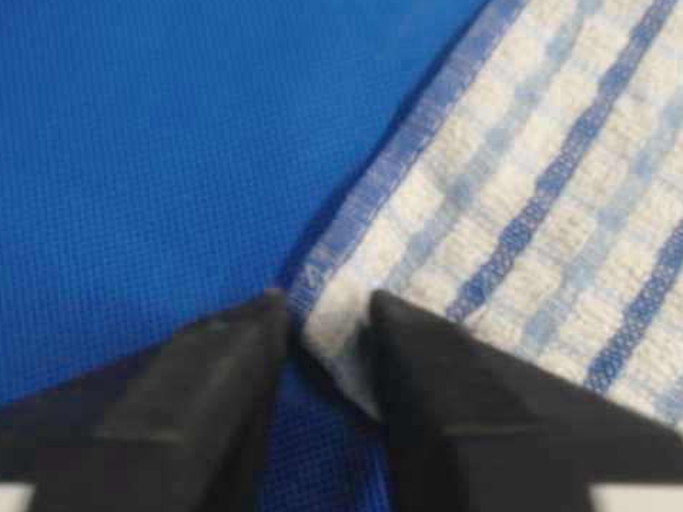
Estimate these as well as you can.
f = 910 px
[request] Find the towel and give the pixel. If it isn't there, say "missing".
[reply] (589, 203)
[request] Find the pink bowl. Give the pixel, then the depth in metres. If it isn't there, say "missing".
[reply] missing
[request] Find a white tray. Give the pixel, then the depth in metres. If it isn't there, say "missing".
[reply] missing
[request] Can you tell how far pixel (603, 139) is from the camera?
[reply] 0.181 m
